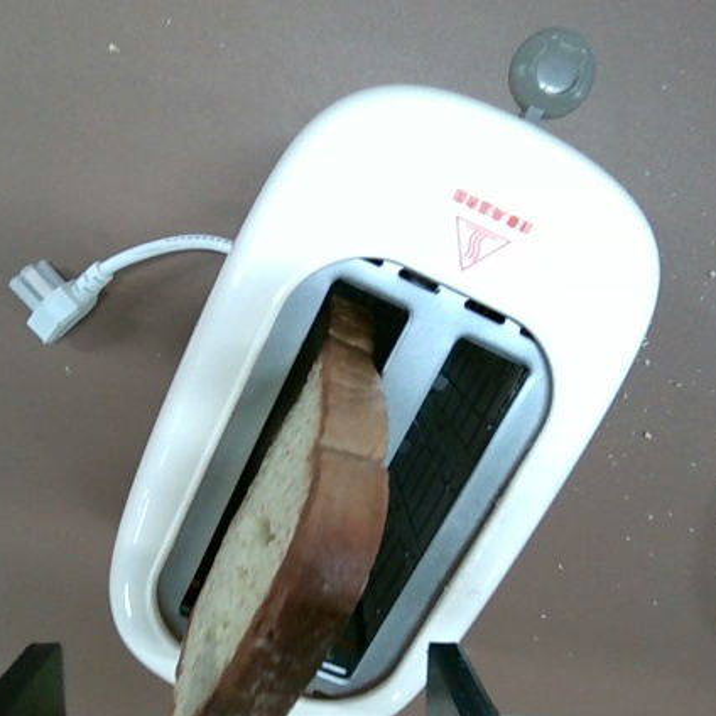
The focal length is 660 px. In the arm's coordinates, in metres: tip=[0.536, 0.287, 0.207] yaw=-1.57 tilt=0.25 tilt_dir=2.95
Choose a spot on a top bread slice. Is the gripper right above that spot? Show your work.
Top bread slice: pixel (287, 578)
Where the gripper would land: (246, 660)
Offset right in the image ~ 0.012 m
Offset up in the image ~ 0.036 m
Image right, in the arm's axes = (cos(yaw), sin(yaw)) = (cos(-1.57), sin(-1.57)) = (0.001, -1.000)
Image up, in the arm's axes = (-sin(yaw), cos(yaw)) = (1.000, 0.001)
Move = offset right * image right + offset up * image up = 0.012 * (0.001, -1.000) + 0.036 * (1.000, 0.001) = (0.036, -0.012) m
New position = tip + move = (0.536, 0.287) + (0.036, -0.012) = (0.572, 0.275) m
Length of the move = sqrt(0.036**2 + (-0.012)**2) = 0.038 m
Lined up (within 0.02 m)? 0.038 >= 0.02, so no
